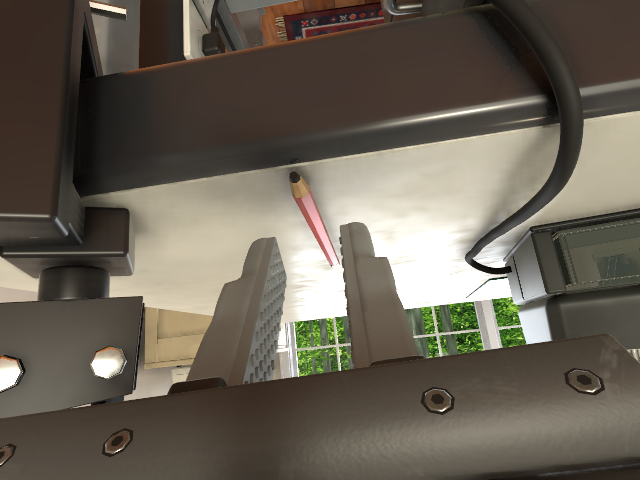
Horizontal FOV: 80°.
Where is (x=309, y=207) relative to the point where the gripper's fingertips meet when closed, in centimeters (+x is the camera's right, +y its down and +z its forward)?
(-0.1, -1.8, 0.1)

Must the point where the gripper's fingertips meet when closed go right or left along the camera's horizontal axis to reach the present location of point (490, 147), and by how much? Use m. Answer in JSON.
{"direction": "right", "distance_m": 0.062}

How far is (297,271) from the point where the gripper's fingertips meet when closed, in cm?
16.7

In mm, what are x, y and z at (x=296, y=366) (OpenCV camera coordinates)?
(-172, 923, 2770)

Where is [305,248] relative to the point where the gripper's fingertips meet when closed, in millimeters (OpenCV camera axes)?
(-6, 1, 91)

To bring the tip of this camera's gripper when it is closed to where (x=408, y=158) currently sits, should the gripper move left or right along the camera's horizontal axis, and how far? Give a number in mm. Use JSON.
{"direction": "right", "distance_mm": 34}

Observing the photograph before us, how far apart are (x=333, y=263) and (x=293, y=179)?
0.468 ft

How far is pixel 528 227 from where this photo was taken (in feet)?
0.828

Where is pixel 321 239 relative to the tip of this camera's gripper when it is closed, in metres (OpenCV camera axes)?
(0.004, -0.005, 0.048)

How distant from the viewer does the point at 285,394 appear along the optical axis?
62 mm

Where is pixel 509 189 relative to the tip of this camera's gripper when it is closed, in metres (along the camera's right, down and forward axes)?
(0.091, -0.028, 0.023)

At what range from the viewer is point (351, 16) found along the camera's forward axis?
1.063 meters

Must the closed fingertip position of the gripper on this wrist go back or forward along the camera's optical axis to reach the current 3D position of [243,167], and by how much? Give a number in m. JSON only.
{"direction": "back", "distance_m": 0.022}

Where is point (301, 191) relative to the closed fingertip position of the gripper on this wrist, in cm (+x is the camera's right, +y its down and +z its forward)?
(-0.4, -2.2, -1.5)

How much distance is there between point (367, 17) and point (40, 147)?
115.8 centimetres

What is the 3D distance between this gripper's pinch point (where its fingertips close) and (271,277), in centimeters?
2.8

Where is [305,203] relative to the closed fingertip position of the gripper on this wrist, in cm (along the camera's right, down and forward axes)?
(-0.3, -1.9, -0.5)

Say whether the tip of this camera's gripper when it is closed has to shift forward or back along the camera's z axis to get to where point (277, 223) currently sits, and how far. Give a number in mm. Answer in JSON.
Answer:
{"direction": "forward", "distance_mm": 36}

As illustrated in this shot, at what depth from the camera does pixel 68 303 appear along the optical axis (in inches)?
5.51
